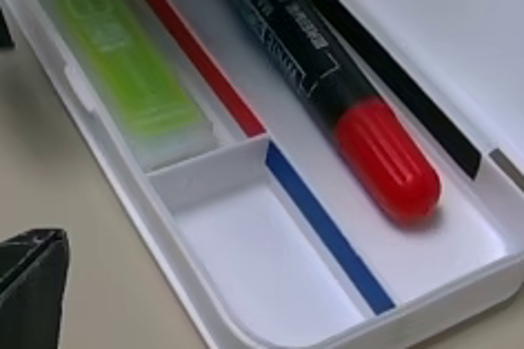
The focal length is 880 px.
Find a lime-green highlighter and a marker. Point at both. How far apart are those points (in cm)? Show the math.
Lime-green highlighter: at (165, 127), depth ≈ 22.7 cm
Marker: at (318, 67), depth ≈ 24.0 cm
Gap in the image plane ≈ 4.4 cm
Depth gap = 24.0 - 22.7 = 1.3 cm
Distance = sqrt(gap in the image plane^2 + depth gap^2) = sqrt(4.4^2 + 1.3^2) = 4.6 cm
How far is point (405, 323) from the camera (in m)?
0.194
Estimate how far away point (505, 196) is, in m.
0.220
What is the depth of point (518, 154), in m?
0.222
